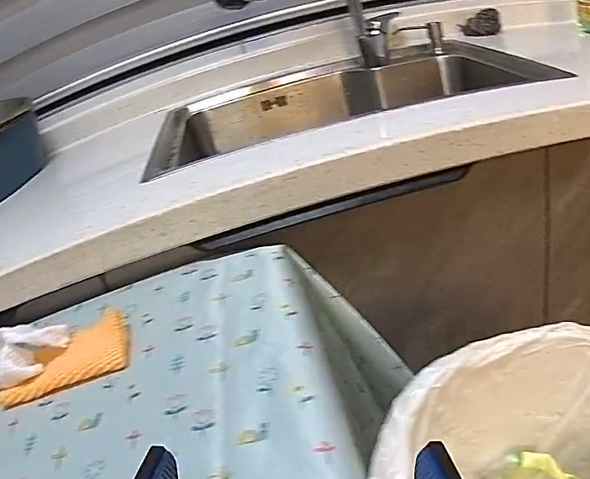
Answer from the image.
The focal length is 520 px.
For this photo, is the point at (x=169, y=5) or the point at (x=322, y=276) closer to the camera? The point at (x=322, y=276)
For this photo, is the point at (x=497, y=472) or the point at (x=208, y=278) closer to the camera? The point at (x=497, y=472)
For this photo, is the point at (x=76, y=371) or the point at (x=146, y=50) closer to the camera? The point at (x=76, y=371)
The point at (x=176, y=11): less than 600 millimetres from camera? No
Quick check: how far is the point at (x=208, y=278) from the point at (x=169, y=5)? 717 millimetres
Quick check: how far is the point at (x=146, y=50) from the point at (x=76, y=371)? 791 millimetres
